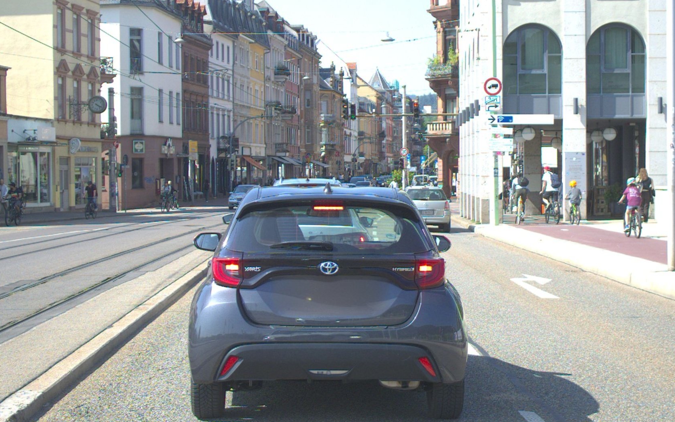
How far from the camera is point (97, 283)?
65.1 ft

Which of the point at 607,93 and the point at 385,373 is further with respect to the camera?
the point at 607,93

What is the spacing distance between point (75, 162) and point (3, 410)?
6310 cm

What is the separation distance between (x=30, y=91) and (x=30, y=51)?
1.97 metres

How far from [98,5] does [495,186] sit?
34.1m

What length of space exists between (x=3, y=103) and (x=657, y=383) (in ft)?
174

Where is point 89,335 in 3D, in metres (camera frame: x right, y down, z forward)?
(-2.31, 1.15, 12.84)

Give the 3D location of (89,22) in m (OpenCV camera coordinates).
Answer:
(-13.14, -9.92, 73.18)

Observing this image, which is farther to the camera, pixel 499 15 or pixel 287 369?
pixel 499 15

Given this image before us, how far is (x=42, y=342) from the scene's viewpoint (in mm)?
12369

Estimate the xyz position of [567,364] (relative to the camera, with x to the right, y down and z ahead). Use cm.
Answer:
(198, 131, 1191)

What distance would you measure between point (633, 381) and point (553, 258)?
16.9m

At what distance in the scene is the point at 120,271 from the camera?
74.9 feet

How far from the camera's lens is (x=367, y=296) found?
27.6 ft

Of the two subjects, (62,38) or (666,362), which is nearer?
(666,362)

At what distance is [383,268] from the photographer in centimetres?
838

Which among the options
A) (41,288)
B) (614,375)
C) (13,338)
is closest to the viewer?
(614,375)

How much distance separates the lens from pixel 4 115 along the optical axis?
198 ft

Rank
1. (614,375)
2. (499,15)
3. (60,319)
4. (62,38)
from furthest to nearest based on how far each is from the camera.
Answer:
(62,38), (499,15), (60,319), (614,375)

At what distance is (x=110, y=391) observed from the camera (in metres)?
9.95

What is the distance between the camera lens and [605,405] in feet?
31.6

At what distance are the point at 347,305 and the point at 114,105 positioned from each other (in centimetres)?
6411

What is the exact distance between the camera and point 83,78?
2822 inches
